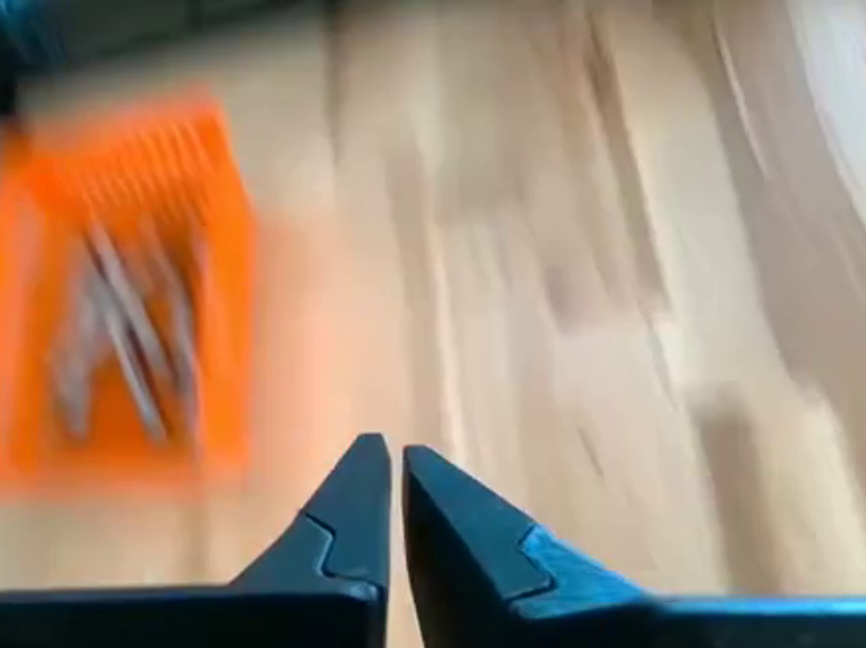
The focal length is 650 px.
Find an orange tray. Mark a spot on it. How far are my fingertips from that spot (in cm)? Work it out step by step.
Where the fingertips would meet: at (408, 468), depth ≈ 10.9 cm
Orange tray: at (121, 171), depth ≈ 29.1 cm
Ahead = object depth - fingertip depth = 29.1 - 10.9 = 18.2 cm
Right of the fingertips ≈ -11.2 cm
Down from the fingertips ≈ -10.3 cm
Distance = sqrt(ahead^2 + right^2 + down^2) = sqrt(18.2^2 + (-11.2)^2 + (-10.3)^2) = 23.7 cm
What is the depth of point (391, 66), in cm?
31.5
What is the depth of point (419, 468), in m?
0.094
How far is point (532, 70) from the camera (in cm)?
29.2
